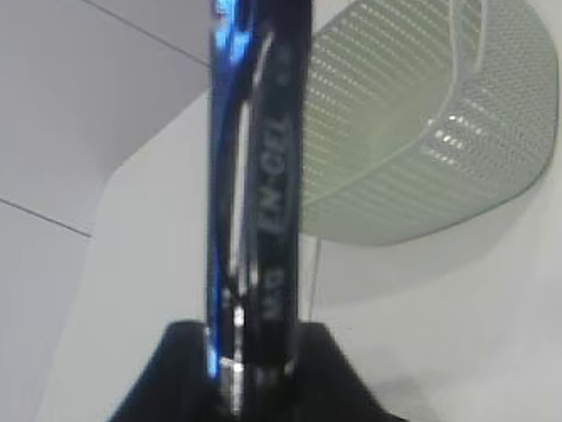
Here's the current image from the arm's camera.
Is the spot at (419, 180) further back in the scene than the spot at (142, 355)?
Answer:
nope
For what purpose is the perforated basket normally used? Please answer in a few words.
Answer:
Holding or storing small items
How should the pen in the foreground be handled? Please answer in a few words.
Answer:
Grip the barrel gently but securely
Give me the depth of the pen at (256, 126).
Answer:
0.088 m
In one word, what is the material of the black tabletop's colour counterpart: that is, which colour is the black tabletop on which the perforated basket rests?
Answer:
White
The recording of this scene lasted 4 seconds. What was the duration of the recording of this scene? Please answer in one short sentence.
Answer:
The recording lasted 4 seconds.
